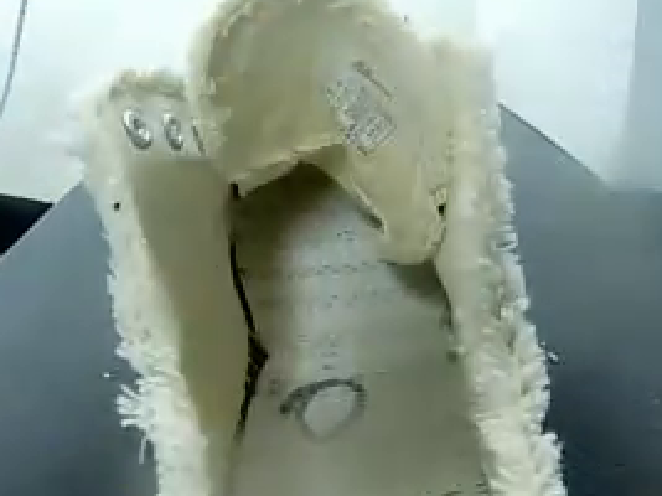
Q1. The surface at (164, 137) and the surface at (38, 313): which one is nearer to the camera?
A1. surface at (164, 137)

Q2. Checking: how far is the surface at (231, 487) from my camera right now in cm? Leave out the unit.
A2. 11.3

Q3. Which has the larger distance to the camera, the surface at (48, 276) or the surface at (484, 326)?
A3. surface at (48, 276)

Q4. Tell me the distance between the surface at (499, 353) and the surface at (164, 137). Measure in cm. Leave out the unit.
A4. 9.2

